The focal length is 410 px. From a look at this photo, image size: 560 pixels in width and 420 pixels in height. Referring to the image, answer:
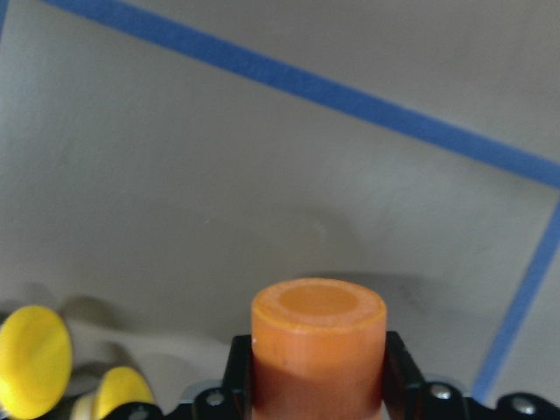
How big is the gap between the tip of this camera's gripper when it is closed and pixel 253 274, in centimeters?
4.0

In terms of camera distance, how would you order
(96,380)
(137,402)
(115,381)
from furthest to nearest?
(96,380)
(115,381)
(137,402)

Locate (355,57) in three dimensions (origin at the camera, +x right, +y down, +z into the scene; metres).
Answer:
(0.028, -0.059, 0.154)

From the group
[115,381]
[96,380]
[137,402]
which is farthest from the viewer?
[96,380]

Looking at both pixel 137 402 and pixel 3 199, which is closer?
pixel 137 402

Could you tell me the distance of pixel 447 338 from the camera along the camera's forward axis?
0.180 metres

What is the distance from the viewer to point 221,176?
0.519 ft

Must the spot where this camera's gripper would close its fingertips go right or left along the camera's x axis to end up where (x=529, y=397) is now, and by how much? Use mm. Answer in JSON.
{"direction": "right", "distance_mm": 52}

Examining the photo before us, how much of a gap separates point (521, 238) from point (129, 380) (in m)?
0.170

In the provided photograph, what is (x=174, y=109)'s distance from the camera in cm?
15.2

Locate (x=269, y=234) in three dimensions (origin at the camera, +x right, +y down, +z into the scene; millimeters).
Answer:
(-5, 9, 164)

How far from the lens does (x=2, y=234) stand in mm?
155

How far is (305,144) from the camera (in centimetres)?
15.9

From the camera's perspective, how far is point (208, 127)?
0.154m

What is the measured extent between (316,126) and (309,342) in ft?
0.268

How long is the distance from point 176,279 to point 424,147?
11.3 centimetres

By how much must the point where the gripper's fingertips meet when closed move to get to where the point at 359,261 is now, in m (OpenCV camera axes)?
(0.020, -0.037, 0.009)

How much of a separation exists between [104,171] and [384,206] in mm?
111

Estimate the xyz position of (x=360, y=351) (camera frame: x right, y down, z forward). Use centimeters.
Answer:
(2.4, 4.2, 12.2)

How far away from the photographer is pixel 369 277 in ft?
0.562

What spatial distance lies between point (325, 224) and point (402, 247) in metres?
0.035

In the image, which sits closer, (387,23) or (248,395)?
(248,395)

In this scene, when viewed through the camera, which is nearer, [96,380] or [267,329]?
[267,329]

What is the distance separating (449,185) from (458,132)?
2.2 centimetres

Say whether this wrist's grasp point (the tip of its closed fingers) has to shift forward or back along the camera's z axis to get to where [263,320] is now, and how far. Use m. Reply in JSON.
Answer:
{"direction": "back", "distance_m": 0.034}

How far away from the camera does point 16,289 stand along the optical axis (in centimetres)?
15.9

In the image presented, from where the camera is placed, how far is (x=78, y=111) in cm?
14.9
